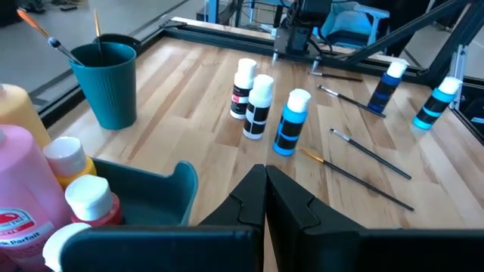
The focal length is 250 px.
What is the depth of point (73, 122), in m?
0.367
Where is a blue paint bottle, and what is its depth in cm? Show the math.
Position in the image: (295, 110)
Opposite edges: (280, 117), (302, 126)
Apparent span = √((302 − 280)² + (126 − 117)²) = 24 px
Actual span ≈ 3.2 cm
Distance = focal length × actual span ÷ apparent span = 250 × 3.2 ÷ 24 = 33.3 cm
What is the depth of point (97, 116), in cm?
35.3
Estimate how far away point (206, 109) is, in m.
0.438
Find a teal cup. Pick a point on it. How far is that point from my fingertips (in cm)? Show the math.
Where the fingertips would meet: at (266, 180), depth ≈ 11.0 cm
Teal cup: at (107, 75), depth ≈ 29.9 cm
Ahead = object depth − fingertip depth = 29.9 − 11.0 = 18.9 cm
Right of the fingertips ≈ -17.8 cm
Down from the fingertips ≈ -9.6 cm
Distance = √(ahead² + right² + down²) = √(18.9² + (-17.8)² + (-9.6)²) = 27.7 cm
